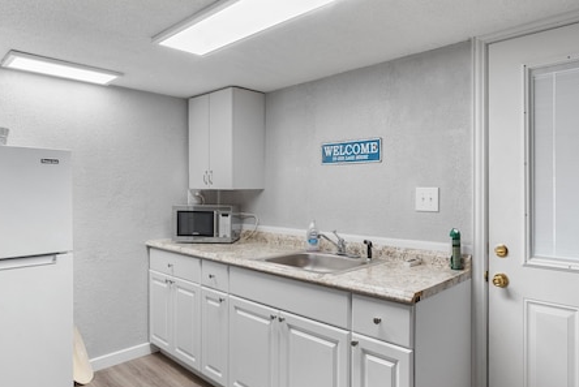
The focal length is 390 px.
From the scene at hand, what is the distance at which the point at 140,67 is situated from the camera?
2711 millimetres

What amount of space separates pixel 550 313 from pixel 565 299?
0.33 ft

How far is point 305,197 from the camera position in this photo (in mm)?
3060

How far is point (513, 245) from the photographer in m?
1.97

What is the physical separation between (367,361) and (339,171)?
1.38 m

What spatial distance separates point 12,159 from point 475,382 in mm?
2762

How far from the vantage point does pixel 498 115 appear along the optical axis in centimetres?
201

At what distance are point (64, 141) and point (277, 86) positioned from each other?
5.37ft

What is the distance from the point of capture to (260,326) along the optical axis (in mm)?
2344

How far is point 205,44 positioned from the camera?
87.0 inches

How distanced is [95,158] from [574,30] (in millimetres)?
3200

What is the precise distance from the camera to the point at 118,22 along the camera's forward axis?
1985 millimetres

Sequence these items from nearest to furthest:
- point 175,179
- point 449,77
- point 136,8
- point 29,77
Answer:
point 136,8 < point 449,77 < point 29,77 < point 175,179

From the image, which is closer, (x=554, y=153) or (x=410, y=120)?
(x=554, y=153)

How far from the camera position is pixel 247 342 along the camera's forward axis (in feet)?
8.00

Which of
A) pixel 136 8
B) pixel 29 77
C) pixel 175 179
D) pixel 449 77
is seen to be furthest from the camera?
pixel 175 179

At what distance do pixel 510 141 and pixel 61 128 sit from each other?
301 centimetres

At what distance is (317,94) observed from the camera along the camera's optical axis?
295 centimetres

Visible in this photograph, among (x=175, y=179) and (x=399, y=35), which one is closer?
(x=399, y=35)

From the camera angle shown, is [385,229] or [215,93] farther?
[215,93]

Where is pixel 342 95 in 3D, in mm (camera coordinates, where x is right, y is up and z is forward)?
(384, 704, 2778)

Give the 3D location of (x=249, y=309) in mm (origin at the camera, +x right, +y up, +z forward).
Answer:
(-234, -699, 2416)

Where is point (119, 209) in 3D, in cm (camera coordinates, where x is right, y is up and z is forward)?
(-136, -12, 327)
